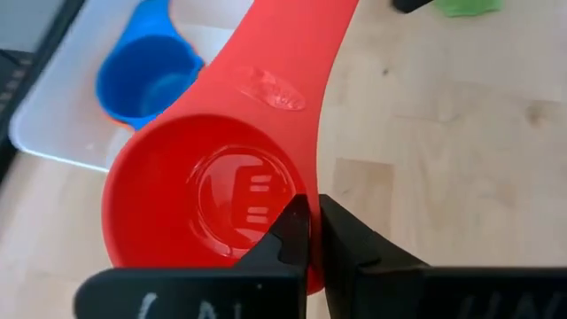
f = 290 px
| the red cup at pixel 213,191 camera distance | 0.12 m. |
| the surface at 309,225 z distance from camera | 0.08 m. |
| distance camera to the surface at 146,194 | 0.11 m. |
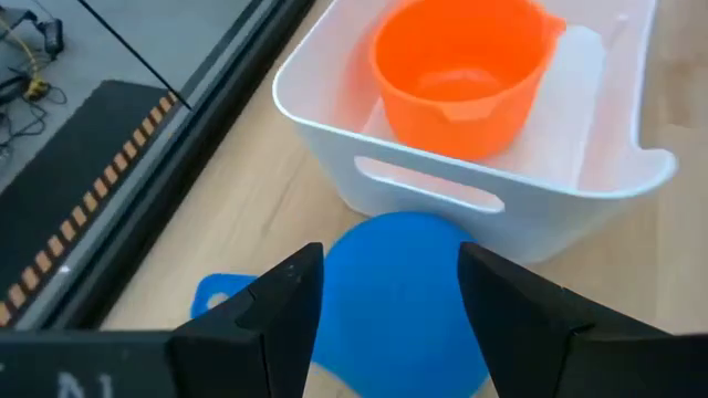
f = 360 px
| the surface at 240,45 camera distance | 0.26 m. |
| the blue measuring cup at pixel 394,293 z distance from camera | 0.13 m. |
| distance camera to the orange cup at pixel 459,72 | 0.21 m. |
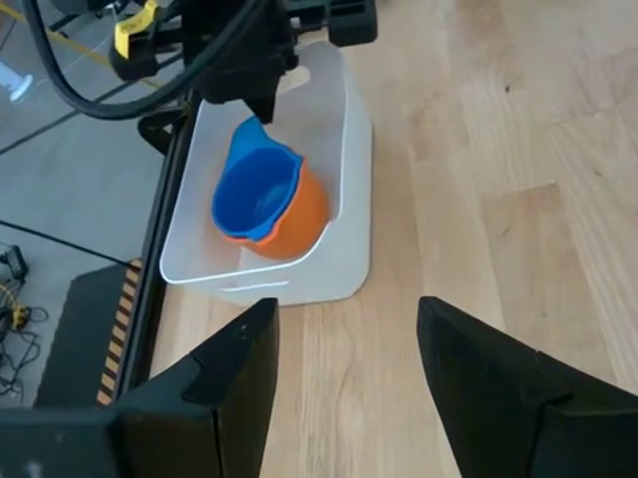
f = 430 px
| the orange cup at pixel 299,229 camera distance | 0.32 m. |
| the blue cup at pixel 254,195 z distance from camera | 0.36 m. |
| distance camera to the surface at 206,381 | 0.06 m. |
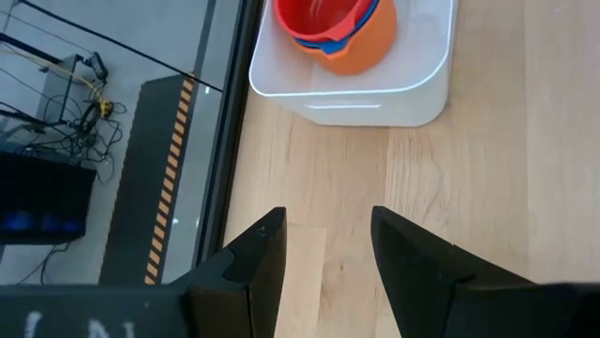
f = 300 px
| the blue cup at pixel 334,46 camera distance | 0.22 m. |
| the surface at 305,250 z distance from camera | 0.26 m. |
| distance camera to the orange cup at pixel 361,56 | 0.24 m. |
